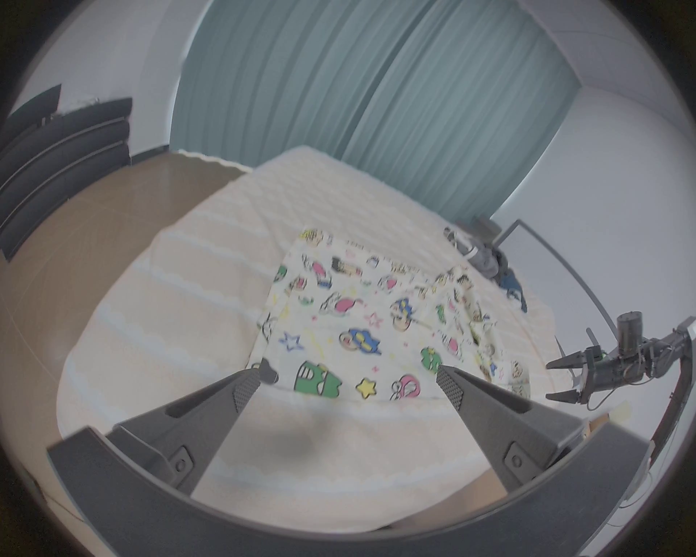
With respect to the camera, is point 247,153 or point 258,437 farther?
point 247,153

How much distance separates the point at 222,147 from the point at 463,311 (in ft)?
6.528

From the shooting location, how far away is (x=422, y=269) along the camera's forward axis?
1.618ft

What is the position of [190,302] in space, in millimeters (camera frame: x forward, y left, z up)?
(169, 173, -27)

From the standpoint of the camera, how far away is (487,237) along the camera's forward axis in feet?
5.553

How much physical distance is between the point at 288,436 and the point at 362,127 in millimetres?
1635

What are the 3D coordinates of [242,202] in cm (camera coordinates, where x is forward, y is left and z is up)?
(34.5, 21.9, 15.9)

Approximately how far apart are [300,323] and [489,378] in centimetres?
35.4

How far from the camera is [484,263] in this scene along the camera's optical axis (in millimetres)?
740

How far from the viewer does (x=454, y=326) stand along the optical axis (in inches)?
13.96

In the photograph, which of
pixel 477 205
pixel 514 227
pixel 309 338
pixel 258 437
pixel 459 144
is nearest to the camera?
pixel 258 437

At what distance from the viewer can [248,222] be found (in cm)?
30.8

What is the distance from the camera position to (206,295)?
7.26 inches

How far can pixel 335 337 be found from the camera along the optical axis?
209 millimetres

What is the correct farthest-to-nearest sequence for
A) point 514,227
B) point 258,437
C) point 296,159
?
point 514,227, point 296,159, point 258,437

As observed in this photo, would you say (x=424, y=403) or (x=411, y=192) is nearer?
(x=424, y=403)

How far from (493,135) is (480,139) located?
5.74 inches

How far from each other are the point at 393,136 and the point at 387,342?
1548 millimetres

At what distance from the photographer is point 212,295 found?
7.46 inches

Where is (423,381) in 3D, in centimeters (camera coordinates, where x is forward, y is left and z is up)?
(21.1, -9.7, -13.2)

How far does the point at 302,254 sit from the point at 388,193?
0.881m

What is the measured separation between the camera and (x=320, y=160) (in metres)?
0.888
